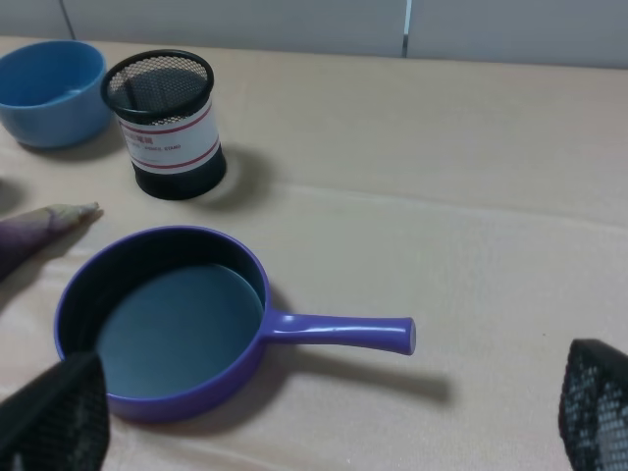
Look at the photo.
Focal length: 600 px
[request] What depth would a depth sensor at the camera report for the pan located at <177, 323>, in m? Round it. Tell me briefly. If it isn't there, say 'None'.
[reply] Depth: 0.44 m.
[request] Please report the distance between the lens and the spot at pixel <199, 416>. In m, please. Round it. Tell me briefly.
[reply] Somewhere near 0.39 m.
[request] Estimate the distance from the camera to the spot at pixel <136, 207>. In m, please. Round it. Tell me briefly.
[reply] I'd say 0.52 m.
